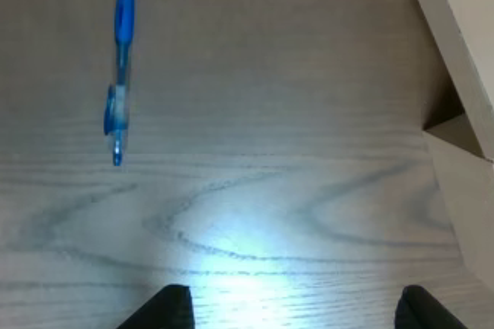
Prompt: Along the approach direction, how far must the gripper still advance to reach the blue pen seen at (115, 114)?
1. 0.808 metres
2. 0.139 metres
3. 0.449 metres
4. 0.250 metres
Response: 4. 0.250 metres

Prompt: Relative to where the hand is now, is the blue pen seen at (115, 114) left or right?
1. left
2. right
Response: 1. left

